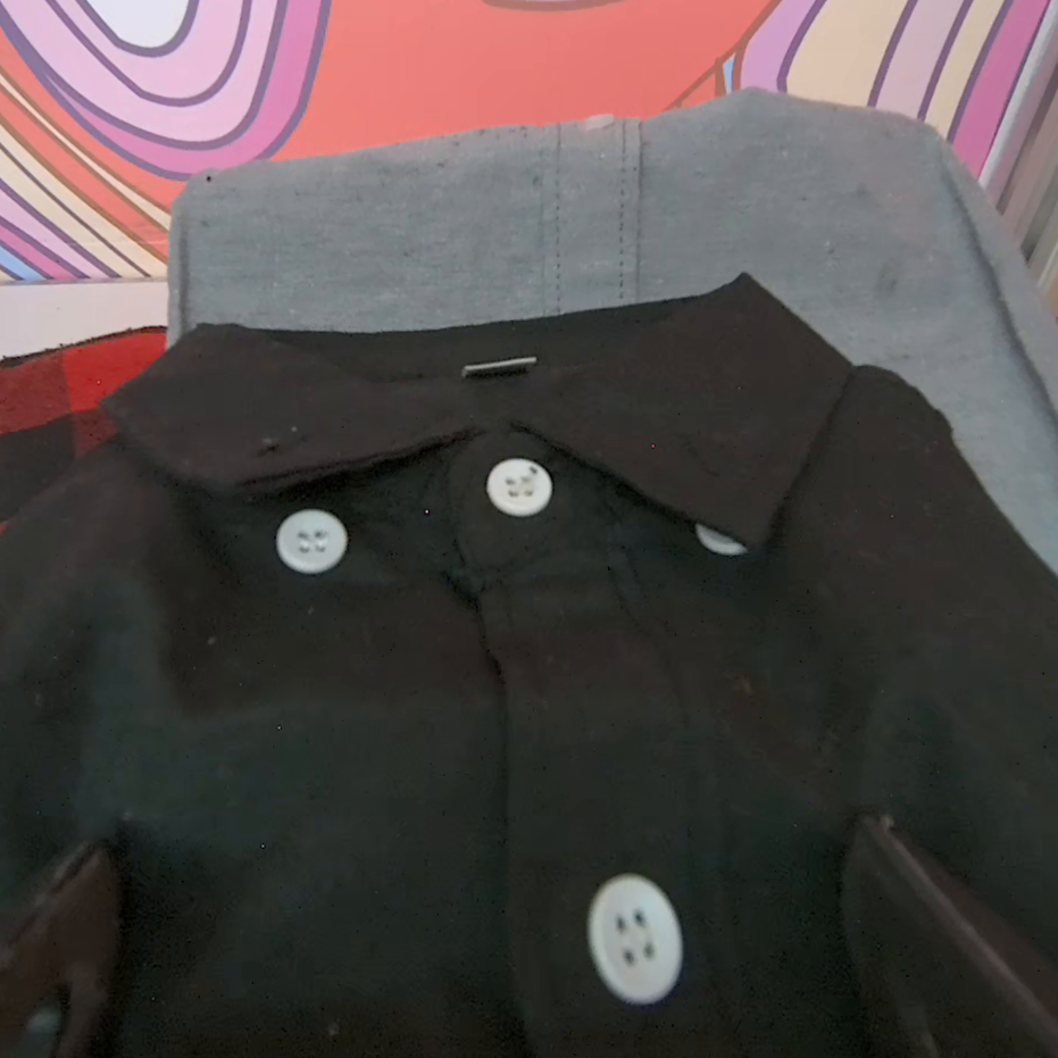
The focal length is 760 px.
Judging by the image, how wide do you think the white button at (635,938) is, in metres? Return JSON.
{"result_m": 0.011}
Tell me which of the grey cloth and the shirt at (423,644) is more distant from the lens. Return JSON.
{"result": "grey cloth"}
